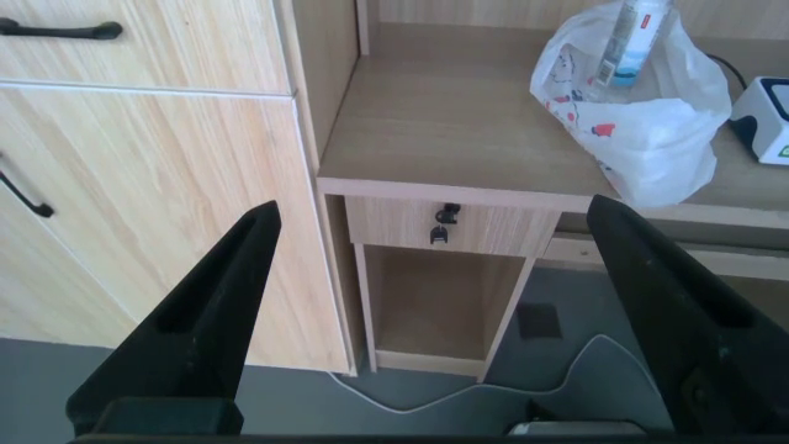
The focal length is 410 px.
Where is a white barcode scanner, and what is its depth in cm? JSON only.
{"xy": [760, 110], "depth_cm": 53.7}
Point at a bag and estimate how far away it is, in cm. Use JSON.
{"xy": [647, 136], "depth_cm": 43.6}
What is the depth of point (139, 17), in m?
0.377
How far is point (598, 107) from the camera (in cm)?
46.7
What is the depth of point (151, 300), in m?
0.776
